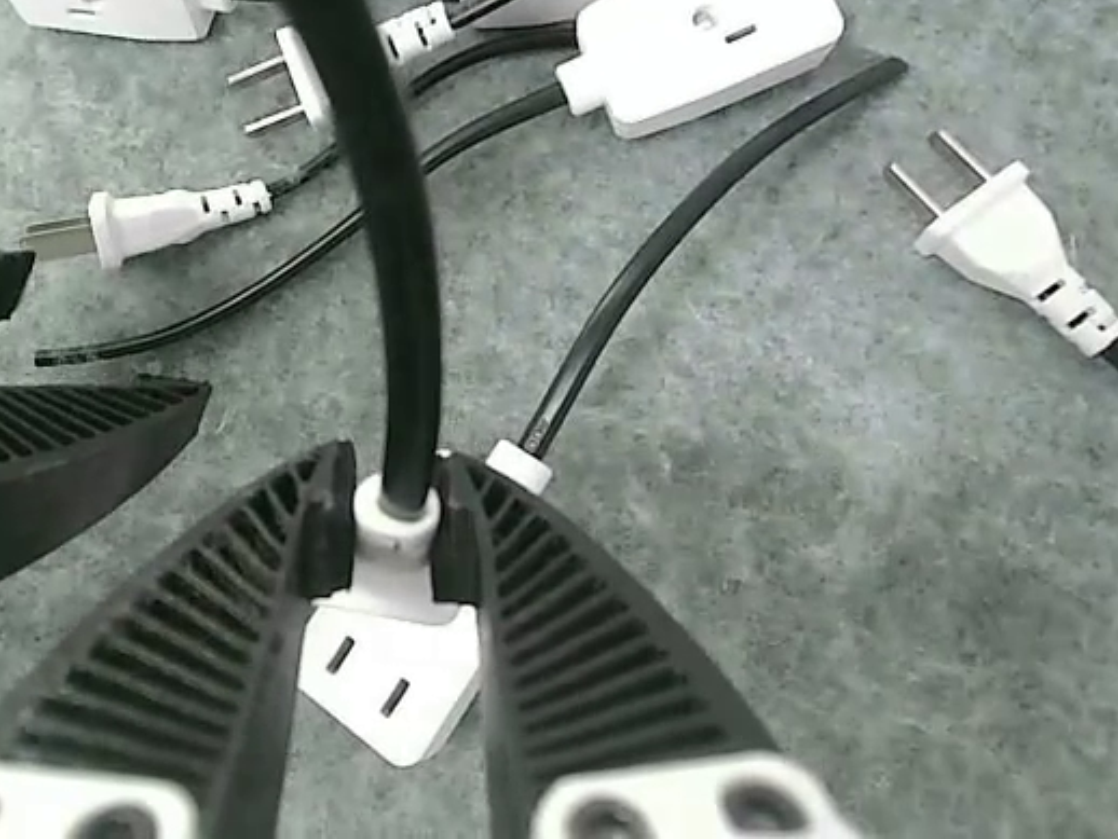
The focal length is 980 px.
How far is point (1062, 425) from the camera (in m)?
0.188
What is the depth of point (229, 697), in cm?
8.5
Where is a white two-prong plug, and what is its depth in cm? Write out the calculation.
Pixel: (998, 236)
Edge pixels: (984, 285), (1039, 197)
Size in the image = √((1039 - 984)² + (285 - 197)²) = 104 px
True size ≈ 1.9 cm
Depth = focal length × true size / size in the image = 980 × 1.9 / 104 = 17.9 cm
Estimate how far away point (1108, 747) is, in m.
0.167
